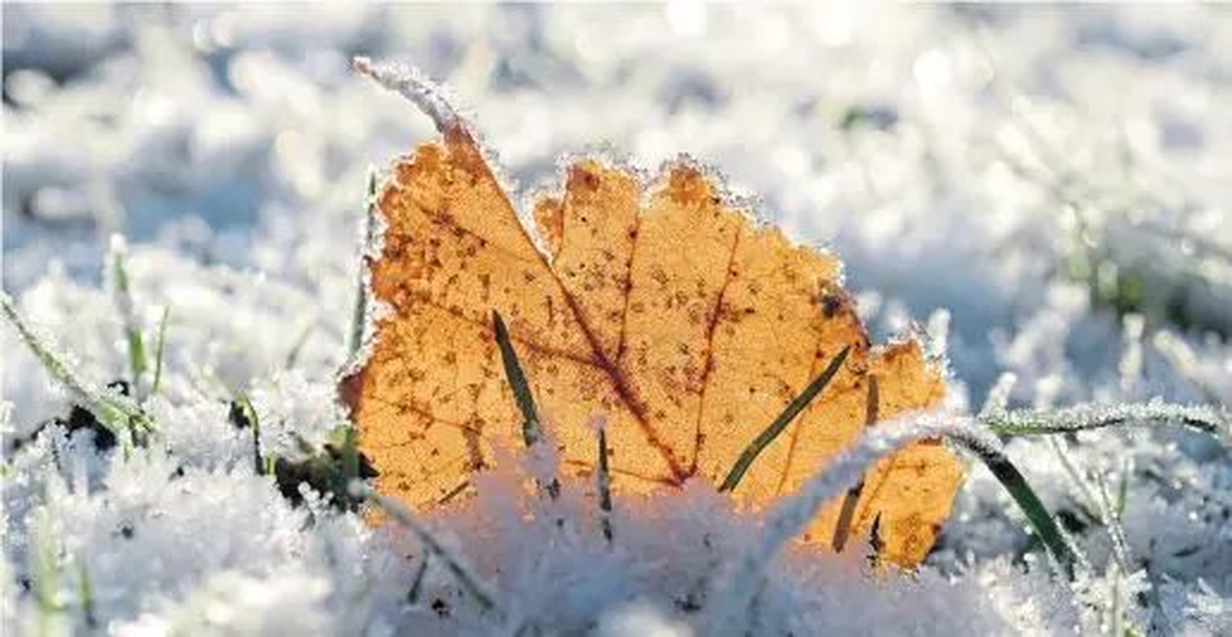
Question: What depth would a depth sensor at the camera report for the green grass blade located at (x=1104, y=418)? Roughly is fine.
Answer: 19 centimeters

Question: depth of point (x=469, y=144)
Roughly is fine.
Answer: 18 centimeters

Question: How long would a straight line from the green grass blade located at (x=1104, y=418) to point (x=746, y=433) be? Roughly is fine.
Answer: 3 centimeters

Question: I'm wondering how far point (x=805, y=456) is from point (x=402, y=268). Roughly is fine.
Answer: 4 centimeters

